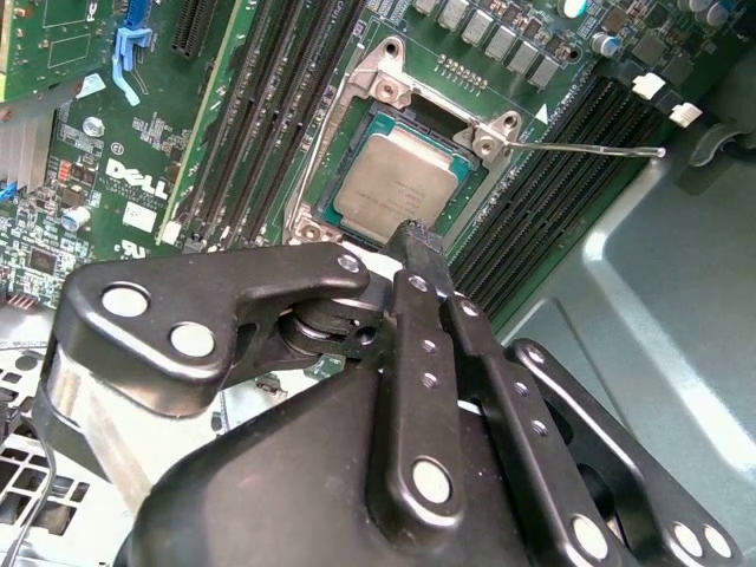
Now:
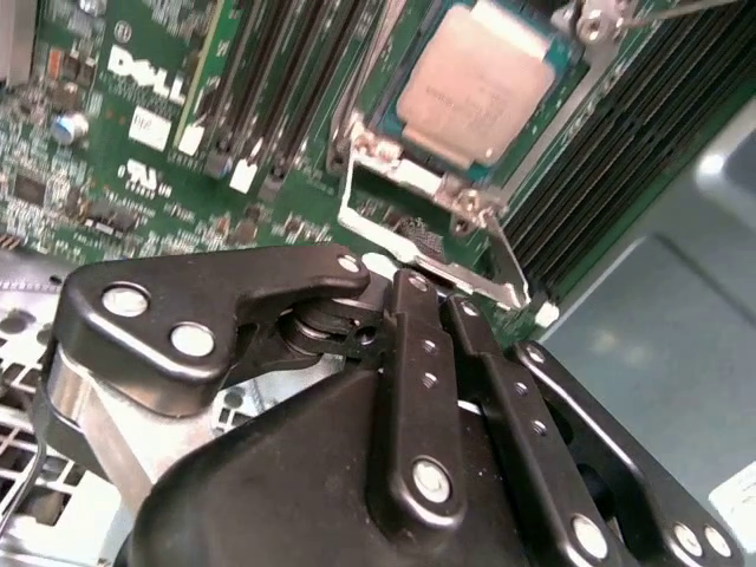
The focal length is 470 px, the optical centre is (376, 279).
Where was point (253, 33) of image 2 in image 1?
[220, 148]
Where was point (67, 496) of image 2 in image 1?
[73, 510]
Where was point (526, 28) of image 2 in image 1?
[432, 148]
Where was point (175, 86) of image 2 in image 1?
[159, 186]
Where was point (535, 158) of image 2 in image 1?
[452, 238]
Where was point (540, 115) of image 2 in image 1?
[452, 206]
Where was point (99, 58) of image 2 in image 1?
[99, 167]
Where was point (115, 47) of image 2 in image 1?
[111, 159]
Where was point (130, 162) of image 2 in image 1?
[124, 242]
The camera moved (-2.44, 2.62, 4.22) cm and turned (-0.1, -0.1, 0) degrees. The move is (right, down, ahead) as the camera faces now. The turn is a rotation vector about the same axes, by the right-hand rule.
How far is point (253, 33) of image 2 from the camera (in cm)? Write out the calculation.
Match in image 1: (220, 148)
Lens distortion: small
With the camera's turn undone = (220, 148) rotated by (0.1, 0.1, 0) degrees = (221, 147)
Shift in y = 147 - 33 = 114 px
Pixels from centre = 147 - 279 = -132 px
Depth = (focal length * move down - pixels from centre * move ahead) / shift = (470 * 2.62 - (-132) * 4.22) / 114 = (1231.4 - (-557.04)) / 114 = 1788.44 / 114 = 15.7 cm
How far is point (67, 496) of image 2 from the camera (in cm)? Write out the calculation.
Match in image 1: (73, 510)
Lens distortion: small
With the camera's turn undone = (73, 510) rotated by (0.1, 0.1, 0) degrees = (74, 509)
Shift in y = 509 - 496 = 13 px
Pixels from centre = 509 - 279 = 230 px
Depth = (focal length * move down - pixels from centre * move ahead) / shift = (470 * 2.62 - 230 * 4.22) / 13 = (1231.4 - 970.6) / 13 = 260.8 / 13 = 20.1 cm
